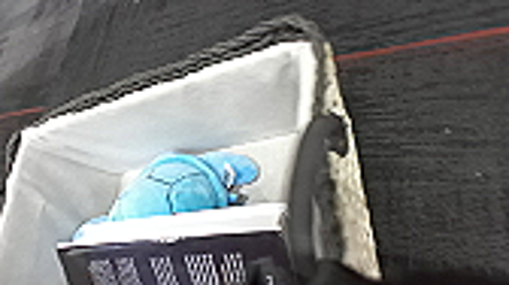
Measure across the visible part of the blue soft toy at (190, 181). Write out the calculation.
True size ≈ 16.2 cm
Opposite edges: (125, 190), (257, 173)
Size in pixels = sqrt((257 - 125)^2 + (190 - 173)^2) = 133 px
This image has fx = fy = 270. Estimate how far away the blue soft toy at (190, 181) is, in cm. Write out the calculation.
Depth = focal length * true size / size in pixels = 270 * 16.2 / 133 = 32.9 cm
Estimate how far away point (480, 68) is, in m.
0.28
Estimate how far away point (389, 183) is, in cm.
28.6
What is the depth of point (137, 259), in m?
0.24
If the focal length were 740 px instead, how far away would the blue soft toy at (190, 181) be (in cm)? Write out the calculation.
Depth = focal length * true size / size in pixels = 740 * 16.2 / 133 = 90.1 cm
